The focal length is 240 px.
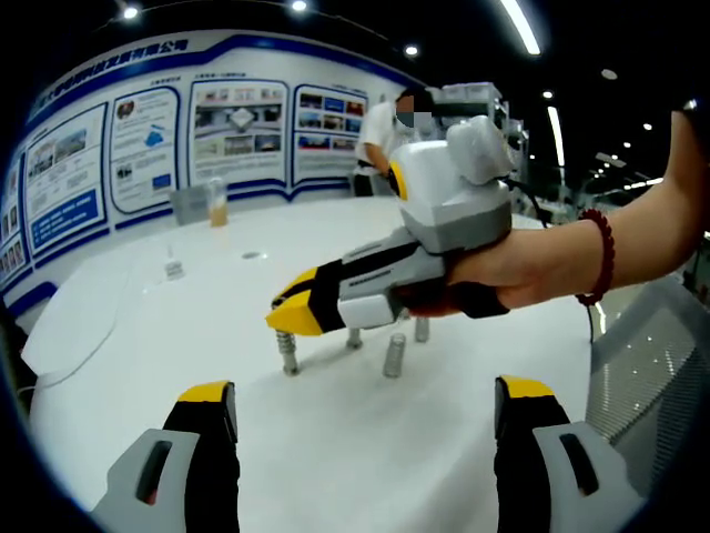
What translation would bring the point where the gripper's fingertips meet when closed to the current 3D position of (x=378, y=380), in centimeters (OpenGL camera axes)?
(1.3, -4.1, -8.4)

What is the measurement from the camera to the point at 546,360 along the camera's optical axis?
7.84 inches

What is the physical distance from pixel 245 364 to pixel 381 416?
14.0 centimetres

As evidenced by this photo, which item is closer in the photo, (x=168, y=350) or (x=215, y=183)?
(x=168, y=350)

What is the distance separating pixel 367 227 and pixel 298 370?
1.827ft

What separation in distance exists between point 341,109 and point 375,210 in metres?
1.95

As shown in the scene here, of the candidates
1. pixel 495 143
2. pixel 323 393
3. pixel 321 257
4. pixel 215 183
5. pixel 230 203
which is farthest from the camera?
pixel 230 203

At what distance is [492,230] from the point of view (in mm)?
118

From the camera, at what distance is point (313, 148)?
7.111ft

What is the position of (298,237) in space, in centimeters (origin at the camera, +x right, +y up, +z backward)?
(-16.2, 9.2, -59.7)

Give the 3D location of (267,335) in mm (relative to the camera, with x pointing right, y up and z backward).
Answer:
(-106, -73, -247)

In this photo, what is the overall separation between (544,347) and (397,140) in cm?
147.3

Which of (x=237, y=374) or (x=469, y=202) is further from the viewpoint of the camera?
(x=237, y=374)

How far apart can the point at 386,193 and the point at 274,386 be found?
4.893 feet

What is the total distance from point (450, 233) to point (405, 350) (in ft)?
0.52

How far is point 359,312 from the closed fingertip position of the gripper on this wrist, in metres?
0.04

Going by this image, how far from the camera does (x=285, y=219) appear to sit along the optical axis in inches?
31.26

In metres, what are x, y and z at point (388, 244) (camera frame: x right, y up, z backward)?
(0.021, 0.021, -0.178)

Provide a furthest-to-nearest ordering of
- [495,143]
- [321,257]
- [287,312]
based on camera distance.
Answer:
1. [321,257]
2. [287,312]
3. [495,143]

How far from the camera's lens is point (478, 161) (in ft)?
0.32

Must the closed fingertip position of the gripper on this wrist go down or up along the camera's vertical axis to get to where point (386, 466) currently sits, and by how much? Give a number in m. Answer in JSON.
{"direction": "down", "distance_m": 0.077}

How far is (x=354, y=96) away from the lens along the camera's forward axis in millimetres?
2177

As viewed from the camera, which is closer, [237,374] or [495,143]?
[495,143]

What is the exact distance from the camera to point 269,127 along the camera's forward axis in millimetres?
1774

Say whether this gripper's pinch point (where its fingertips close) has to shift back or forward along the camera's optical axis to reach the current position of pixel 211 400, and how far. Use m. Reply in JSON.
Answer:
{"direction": "back", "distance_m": 0.042}

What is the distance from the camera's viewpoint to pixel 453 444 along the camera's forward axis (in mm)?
133

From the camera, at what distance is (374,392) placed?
0.611ft
